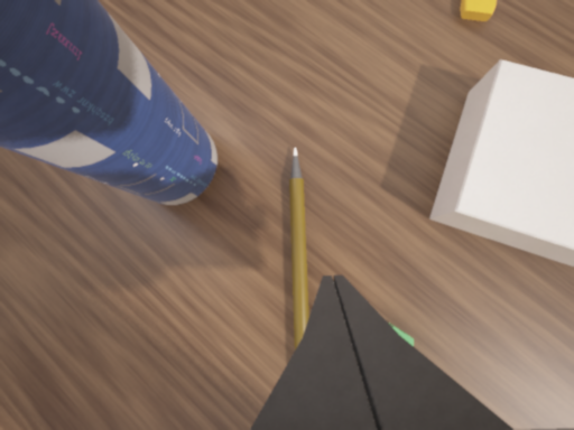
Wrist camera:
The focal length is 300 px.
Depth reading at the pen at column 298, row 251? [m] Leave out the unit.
0.161
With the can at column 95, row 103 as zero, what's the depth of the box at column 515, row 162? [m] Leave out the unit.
0.055
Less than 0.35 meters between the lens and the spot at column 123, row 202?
Yes.
